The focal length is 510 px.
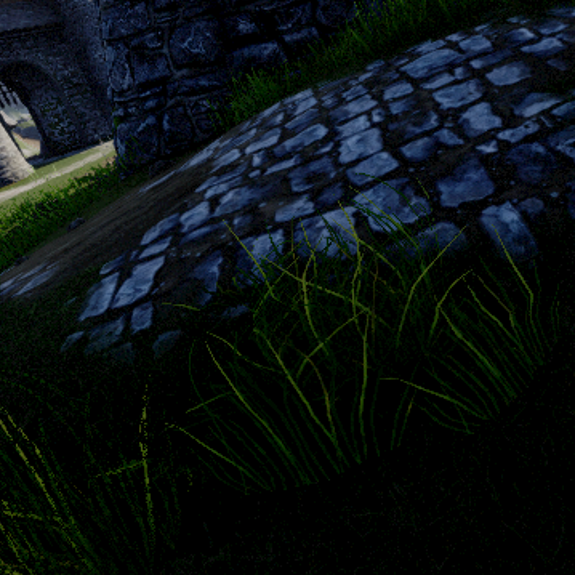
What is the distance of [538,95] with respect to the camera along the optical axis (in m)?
2.48

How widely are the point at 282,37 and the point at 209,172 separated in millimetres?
5375

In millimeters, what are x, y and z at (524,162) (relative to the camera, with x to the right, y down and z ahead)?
(1070, -563, 2143)

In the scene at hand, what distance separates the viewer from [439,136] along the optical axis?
8.52 feet

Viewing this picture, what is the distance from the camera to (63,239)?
17.7 ft

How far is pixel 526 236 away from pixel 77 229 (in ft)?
15.3

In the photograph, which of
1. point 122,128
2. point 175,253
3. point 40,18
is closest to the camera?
point 175,253

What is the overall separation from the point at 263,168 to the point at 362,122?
69 cm

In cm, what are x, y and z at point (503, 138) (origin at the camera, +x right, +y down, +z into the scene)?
(106, -73, 234)

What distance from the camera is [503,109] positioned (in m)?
2.52

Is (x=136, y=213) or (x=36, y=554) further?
(x=136, y=213)

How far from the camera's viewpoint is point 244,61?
811cm

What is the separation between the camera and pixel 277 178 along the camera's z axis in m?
3.00

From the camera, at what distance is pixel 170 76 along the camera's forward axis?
25.9 feet

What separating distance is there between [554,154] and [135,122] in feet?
24.2

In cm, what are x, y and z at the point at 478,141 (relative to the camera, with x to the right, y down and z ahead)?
(95, -73, 240)

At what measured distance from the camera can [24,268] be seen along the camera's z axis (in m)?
4.44

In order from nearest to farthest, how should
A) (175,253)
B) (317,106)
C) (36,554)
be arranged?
(36,554)
(175,253)
(317,106)

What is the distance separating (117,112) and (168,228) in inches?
247

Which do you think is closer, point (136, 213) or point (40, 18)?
point (136, 213)

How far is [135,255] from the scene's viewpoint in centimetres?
295

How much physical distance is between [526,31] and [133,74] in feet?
21.2

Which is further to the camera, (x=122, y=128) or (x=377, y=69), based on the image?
(x=122, y=128)
